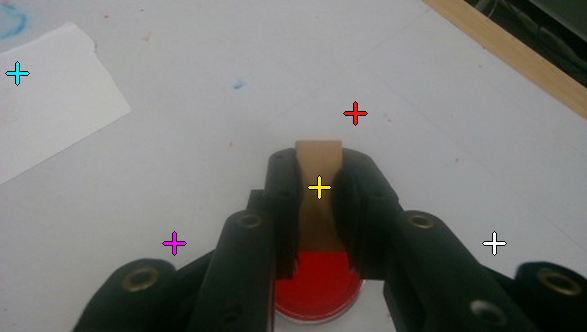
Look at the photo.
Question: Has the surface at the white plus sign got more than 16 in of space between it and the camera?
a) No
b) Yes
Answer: a) No

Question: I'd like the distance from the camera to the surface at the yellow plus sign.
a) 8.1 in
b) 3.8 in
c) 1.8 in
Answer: b) 3.8 in

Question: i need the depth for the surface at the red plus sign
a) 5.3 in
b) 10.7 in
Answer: b) 10.7 in

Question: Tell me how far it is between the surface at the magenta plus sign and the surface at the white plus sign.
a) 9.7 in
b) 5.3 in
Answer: a) 9.7 in

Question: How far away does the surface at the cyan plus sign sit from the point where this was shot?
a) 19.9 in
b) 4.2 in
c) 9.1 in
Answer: c) 9.1 in

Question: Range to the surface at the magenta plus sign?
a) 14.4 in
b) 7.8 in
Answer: b) 7.8 in

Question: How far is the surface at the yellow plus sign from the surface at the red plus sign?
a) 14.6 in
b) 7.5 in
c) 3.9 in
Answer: b) 7.5 in

